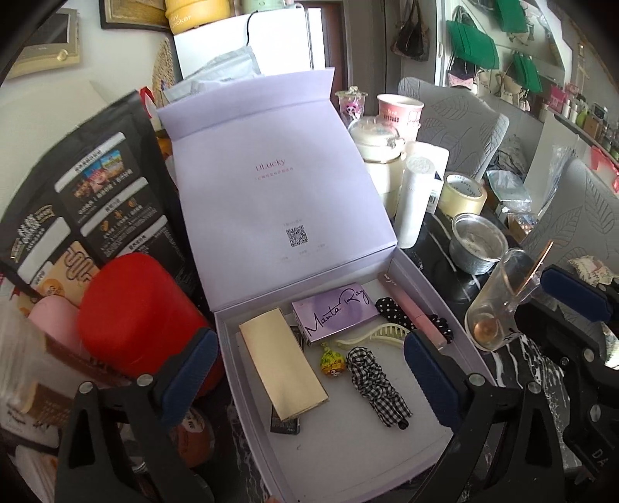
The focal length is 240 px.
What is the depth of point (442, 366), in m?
0.075
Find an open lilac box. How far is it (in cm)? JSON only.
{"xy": [401, 445], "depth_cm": 17.4}
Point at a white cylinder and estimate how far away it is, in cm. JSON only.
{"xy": [416, 201], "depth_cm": 27.9}
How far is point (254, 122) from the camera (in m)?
0.259
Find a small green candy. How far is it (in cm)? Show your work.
Position in the image: (330, 360)
Edge pixels: (320, 358), (345, 361)
Span in pixels = √((345 - 320)² + (361 - 358)²) = 25 px
Real span ≈ 2.5 cm
Distance = focal length · real span / span in pixels = 240 · 2.5 / 25 = 24.0 cm
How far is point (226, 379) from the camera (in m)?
0.237
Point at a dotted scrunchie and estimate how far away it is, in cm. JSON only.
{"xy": [390, 307], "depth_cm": 25.3}
